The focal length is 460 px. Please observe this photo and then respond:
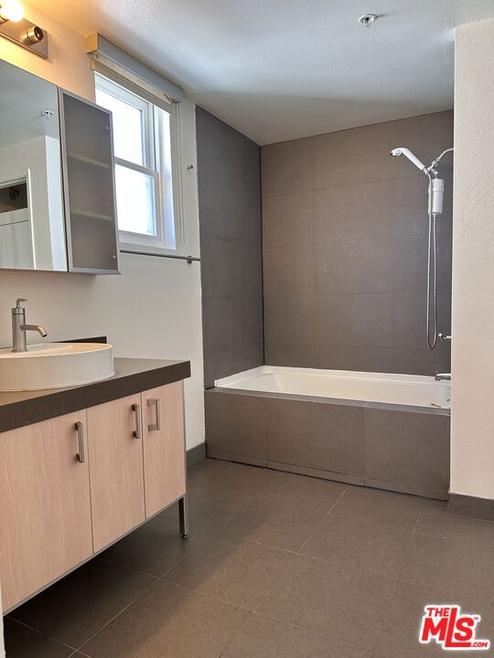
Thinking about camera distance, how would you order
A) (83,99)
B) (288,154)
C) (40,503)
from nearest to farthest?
(40,503), (83,99), (288,154)

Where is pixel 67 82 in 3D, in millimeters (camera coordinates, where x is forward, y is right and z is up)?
(2012, -790, 1083)

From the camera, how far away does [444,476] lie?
231cm

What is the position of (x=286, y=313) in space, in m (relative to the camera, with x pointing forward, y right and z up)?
(3.67, 0.32, 0.12)

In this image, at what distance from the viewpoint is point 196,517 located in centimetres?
218

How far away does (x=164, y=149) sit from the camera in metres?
2.70

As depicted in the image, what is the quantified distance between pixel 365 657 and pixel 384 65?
2620 mm

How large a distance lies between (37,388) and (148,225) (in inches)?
60.4

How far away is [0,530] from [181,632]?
0.65m

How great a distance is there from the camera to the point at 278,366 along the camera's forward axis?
3719mm

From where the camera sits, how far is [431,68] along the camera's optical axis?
2475 millimetres

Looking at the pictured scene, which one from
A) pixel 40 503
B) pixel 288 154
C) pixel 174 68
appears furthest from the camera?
pixel 288 154

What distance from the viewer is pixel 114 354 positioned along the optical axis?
7.57 feet

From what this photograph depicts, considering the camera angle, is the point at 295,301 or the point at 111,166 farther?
the point at 295,301

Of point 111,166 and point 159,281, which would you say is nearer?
point 111,166

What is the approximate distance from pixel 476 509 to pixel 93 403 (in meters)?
1.82

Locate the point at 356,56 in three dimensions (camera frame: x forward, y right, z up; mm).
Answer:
(2336, 558, 1393)

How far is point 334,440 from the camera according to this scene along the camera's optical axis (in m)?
2.58

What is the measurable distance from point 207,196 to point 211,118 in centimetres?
54

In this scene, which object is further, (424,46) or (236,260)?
(236,260)

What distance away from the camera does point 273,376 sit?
3605mm

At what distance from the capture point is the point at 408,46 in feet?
7.38

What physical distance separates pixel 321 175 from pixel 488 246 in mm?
1672
